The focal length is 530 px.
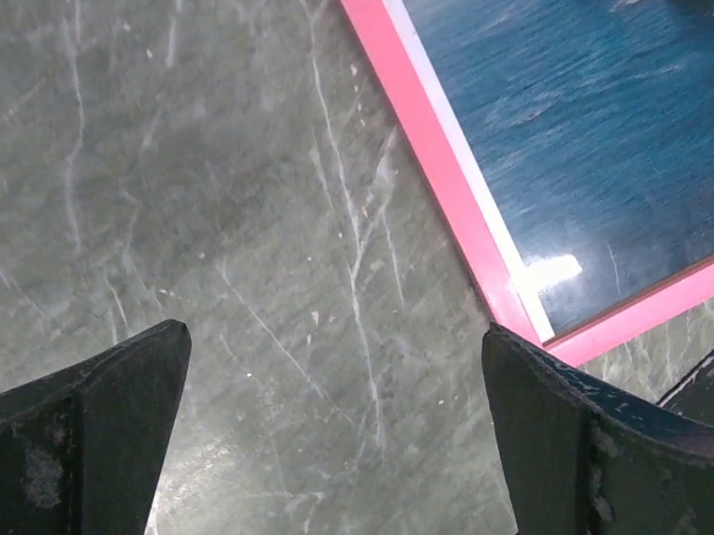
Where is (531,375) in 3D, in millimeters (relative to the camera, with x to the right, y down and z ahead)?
(35, 22, 107)

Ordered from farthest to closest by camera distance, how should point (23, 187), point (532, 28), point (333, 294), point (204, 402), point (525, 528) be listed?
point (532, 28) → point (333, 294) → point (204, 402) → point (23, 187) → point (525, 528)

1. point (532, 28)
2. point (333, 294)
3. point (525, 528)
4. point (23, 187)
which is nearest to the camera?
point (525, 528)

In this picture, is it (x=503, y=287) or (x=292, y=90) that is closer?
(x=292, y=90)

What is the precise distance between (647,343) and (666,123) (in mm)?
165

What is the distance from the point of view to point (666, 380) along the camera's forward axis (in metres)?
0.41

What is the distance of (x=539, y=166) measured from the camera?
336mm

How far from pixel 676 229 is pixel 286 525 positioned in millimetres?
316

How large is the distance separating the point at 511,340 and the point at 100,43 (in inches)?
9.60

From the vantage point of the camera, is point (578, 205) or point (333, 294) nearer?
point (333, 294)

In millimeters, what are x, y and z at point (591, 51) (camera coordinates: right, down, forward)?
(150, -139, 338)

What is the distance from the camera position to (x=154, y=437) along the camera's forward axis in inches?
4.85

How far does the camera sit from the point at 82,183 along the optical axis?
0.26 m

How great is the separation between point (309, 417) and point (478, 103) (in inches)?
8.39

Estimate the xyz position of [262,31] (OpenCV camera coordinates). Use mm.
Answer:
(-51, -128, 286)

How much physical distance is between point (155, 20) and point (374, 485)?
0.29 m

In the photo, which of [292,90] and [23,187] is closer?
[23,187]

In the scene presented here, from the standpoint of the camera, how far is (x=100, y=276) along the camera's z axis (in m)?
0.26

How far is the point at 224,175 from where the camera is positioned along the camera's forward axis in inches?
11.05

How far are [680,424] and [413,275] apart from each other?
0.25m

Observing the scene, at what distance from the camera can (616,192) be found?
34.8cm

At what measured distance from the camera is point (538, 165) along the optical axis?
33.6 centimetres

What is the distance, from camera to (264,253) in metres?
0.29
